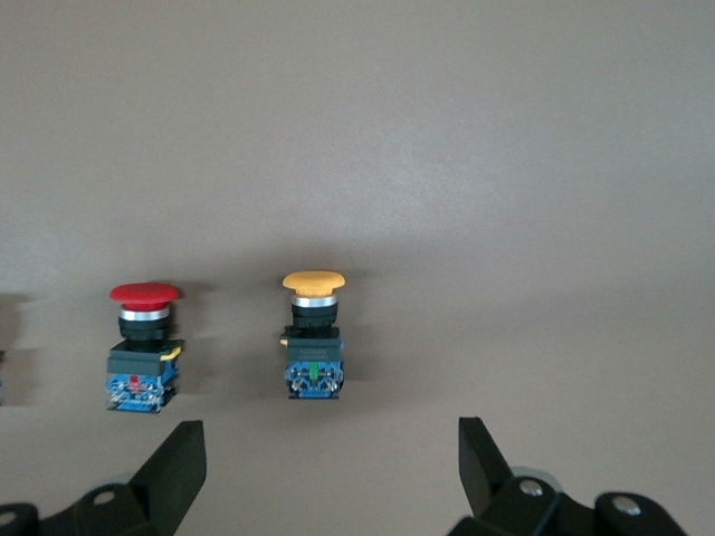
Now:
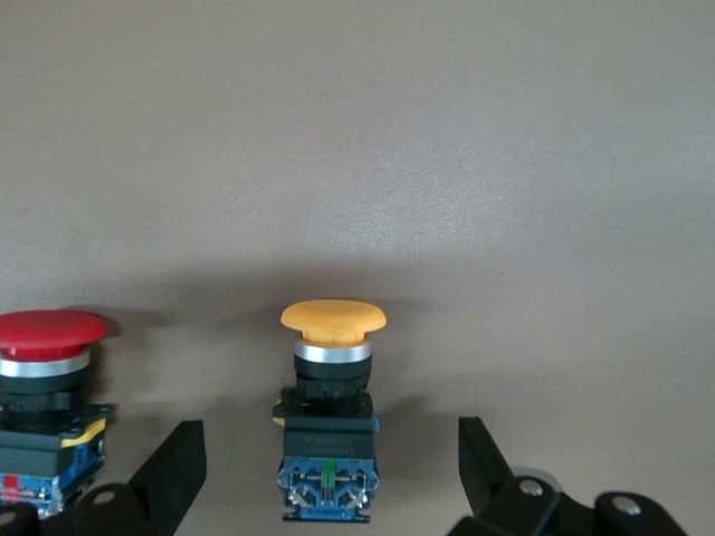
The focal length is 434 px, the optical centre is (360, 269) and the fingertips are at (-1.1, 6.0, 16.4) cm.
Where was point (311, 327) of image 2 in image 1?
[300, 287]
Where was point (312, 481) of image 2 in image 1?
[304, 376]
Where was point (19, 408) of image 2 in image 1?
[136, 338]
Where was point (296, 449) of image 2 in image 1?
[294, 357]
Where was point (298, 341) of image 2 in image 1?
[293, 295]
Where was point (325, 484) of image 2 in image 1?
[312, 377]
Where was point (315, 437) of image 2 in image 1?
[305, 350]
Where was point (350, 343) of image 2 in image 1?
[323, 295]
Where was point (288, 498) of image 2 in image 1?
[291, 386]
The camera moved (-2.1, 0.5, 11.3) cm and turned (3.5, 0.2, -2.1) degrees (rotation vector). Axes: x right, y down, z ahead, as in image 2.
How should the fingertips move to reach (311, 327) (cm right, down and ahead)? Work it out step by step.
Match in image 1: (300, 287)
Lens distortion: small
Without the rotation = (300, 287) rotated by (-3.5, -0.2, 2.1) degrees = (297, 311)
Disparity in y = 311 − 327 = -16 px
Pixels from centre = 311 − 269 = 42 px
Depth = (focal length × move down − pixels from centre × move ahead) / disparity = (434 × 0.5 − 42 × 11.3) / (-16) = (217 − 474.6) / (-16) = -257.6 / (-16) = 16.1 cm
Right of the camera = (x − centre x) × depth / focal length = (311 − 360) × 16.1 / 434 = -1.8 cm
Down from the camera = (y − centre y) × depth / focal length = (327 − 269) × 16.1 / 434 = 2.2 cm
From the fingertips = (right, down, depth) − fingertips = (-1.8, 2.2, 16.1) − (-1.1, 6.0, 16.4) = (-0.7, -3.8, -0.3) cm
Between the fingers? no
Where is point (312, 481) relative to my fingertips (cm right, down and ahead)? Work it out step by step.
Match in image 1: (304, 376)
Lens distortion: small
Without the rotation = (304, 376) rotated by (-3.5, -0.2, 2.1) degrees = (297, 402)
Disparity in y = 402 − 481 = -79 px
Pixels from centre = 402 − 269 = 133 px
Depth = (focal length × move down − pixels from centre × move ahead) / disparity = (434 × 0.5 − 133 × 11.3) / (-79) = (217 − 1502.9) / (-79) = -1285.9 / (-79) = 16.3 cm
Right of the camera = (x − centre x) × depth / focal length = (312 − 360) × 16.3 / 434 = -1.8 cm
Down from the camera = (y − centre y) × depth / focal length = (481 − 269) × 16.3 / 434 = 8.0 cm
From the fingertips = (right, down, depth) − fingertips = (-1.8, 8.0, 16.3) − (-1.1, 6.0, 16.4) = (-0.7, 2.0, -0.1) cm
Between the fingers? no
